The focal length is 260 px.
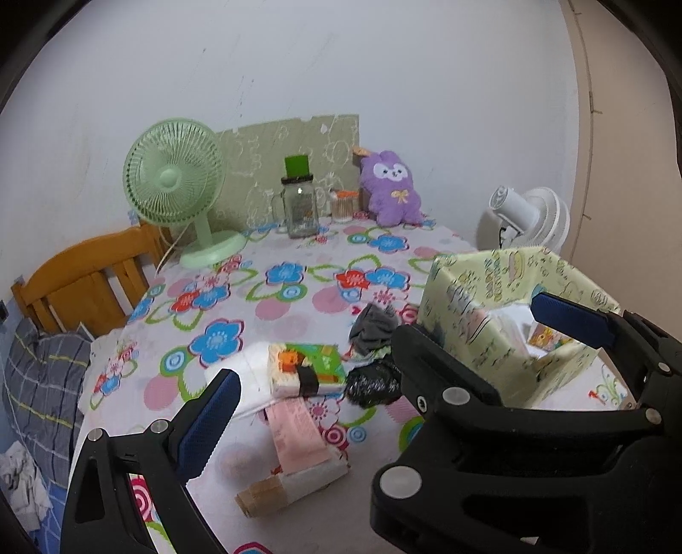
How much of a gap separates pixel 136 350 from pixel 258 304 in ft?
0.71

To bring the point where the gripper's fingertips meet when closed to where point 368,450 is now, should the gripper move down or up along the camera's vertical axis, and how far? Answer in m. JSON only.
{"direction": "down", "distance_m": 0.097}

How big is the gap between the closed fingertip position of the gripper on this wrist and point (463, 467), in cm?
9.1

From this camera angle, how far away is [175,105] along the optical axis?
1.387 feet

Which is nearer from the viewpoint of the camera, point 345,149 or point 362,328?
point 362,328

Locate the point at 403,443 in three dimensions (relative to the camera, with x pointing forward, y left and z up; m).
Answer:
(0.200, -0.052, -0.128)

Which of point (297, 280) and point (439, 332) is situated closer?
point (439, 332)

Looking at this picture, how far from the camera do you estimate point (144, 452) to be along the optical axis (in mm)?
51

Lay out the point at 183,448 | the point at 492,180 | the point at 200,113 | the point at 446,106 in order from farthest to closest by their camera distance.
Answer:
1. the point at 492,180
2. the point at 446,106
3. the point at 200,113
4. the point at 183,448

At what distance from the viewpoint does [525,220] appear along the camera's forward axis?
0.65 meters

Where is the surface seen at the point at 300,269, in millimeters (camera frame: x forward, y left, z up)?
(459, 76, 49)

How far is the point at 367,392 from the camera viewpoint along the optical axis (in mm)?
221

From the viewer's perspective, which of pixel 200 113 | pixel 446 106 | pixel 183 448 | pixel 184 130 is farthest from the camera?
pixel 446 106

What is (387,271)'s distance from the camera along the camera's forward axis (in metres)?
0.44

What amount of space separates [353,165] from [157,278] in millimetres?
573

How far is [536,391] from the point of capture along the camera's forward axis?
14.0cm

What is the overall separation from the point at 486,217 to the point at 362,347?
0.83m

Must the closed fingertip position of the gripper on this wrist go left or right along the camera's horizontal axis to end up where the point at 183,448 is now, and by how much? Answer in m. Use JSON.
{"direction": "left", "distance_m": 0.050}

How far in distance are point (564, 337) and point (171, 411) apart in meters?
0.46

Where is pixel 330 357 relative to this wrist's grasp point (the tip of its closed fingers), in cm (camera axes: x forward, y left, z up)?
(12.7, 1.3, -2.5)

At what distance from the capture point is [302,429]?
199 mm

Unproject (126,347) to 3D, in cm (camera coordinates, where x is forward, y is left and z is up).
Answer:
(30.9, 34.9, -7.9)

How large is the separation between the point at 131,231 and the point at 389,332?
719mm

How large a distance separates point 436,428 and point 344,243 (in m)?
0.51

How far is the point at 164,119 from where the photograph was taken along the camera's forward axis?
1.427 feet

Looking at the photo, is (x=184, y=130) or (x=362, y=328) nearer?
(x=362, y=328)

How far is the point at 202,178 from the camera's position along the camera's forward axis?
39.2cm
